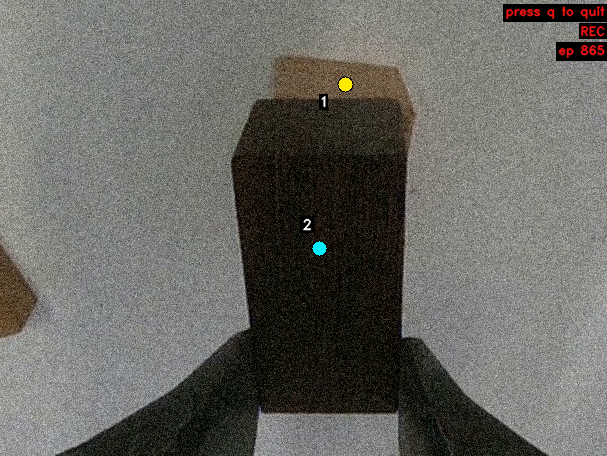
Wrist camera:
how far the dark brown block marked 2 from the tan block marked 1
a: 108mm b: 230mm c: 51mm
c
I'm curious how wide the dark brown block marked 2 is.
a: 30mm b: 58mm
a
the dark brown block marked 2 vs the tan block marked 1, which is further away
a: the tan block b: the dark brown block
a
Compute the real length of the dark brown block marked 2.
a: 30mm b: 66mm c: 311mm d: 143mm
b
